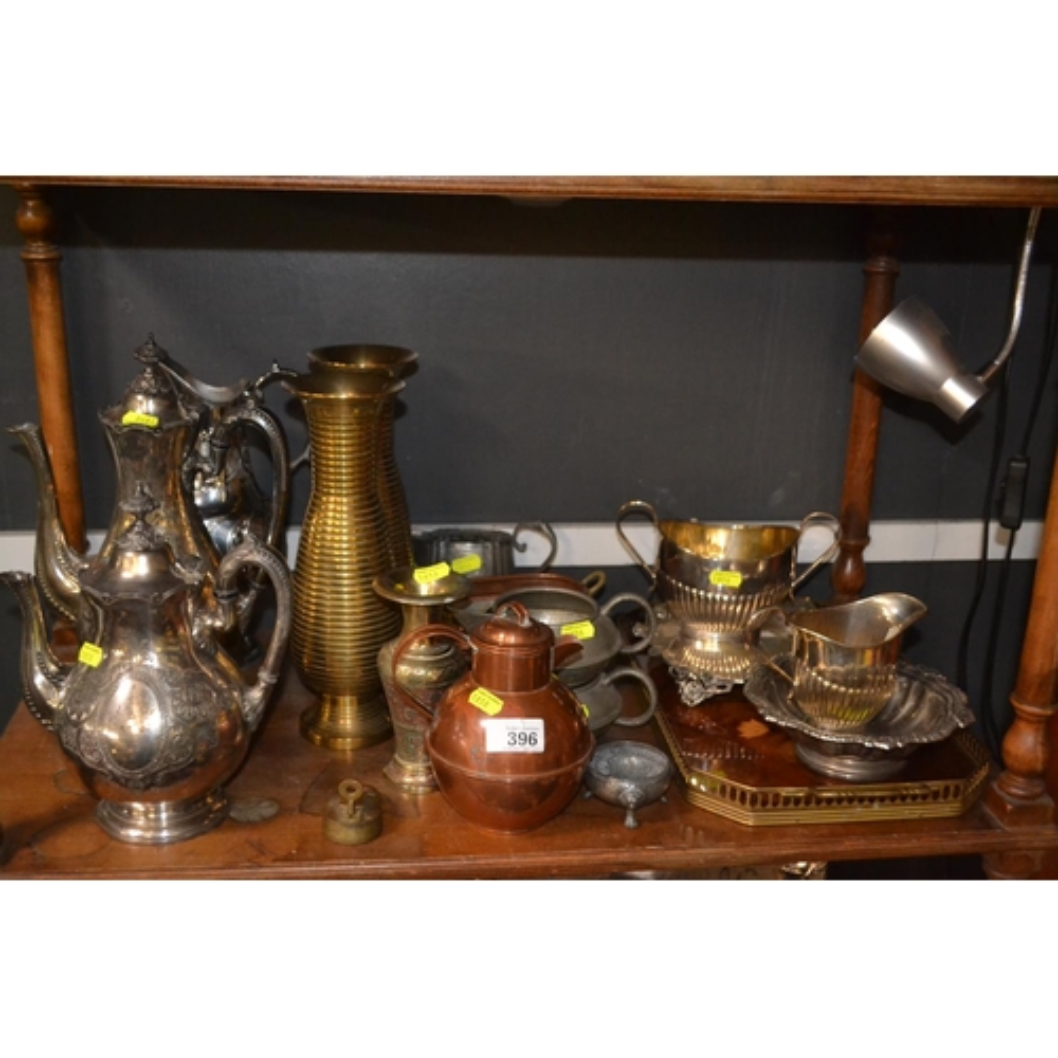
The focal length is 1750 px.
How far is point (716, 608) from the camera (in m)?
1.296
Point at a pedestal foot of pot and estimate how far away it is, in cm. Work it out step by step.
Pixel: (161, 819)
Edges: (100, 824), (227, 813)
Size in pixels = sqrt((227 - 100)^2 + (824 - 813)^2) = 127 px
Real size ≈ 8.4 cm
Distance from the camera = focal length * real size / size in pixels = 1750 * 8.4 / 127 = 115.7 cm
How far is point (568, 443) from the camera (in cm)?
141.5
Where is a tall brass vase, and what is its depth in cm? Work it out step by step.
Pixel: (343, 559)
Edges: (343, 377), (343, 745)
Size in pixels = 745 - 377 = 368 px
Real size ≈ 26.0 cm
Distance from the camera = focal length * real size / size in pixels = 1750 * 26.0 / 368 = 123.6 cm
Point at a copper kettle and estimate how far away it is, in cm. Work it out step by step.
Pixel: (506, 724)
Edges: (498, 608), (517, 832)
Size in pixels = sqrt((517 - 498)^2 + (832 - 608)^2) = 225 px
Real size ≈ 14.6 cm
Distance from the camera = focal length * real size / size in pixels = 1750 * 14.6 / 225 = 113.6 cm
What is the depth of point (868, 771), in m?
1.200
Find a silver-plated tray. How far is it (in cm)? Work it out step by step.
Pixel: (879, 737)
Edges: (758, 712), (972, 722)
Size in pixels = sqrt((972 - 758)^2 + (722 - 712)^2) = 214 px
Real size ≈ 14.8 cm
Distance from the camera = focal length * real size / size in pixels = 1750 * 14.8 / 214 = 121.0 cm
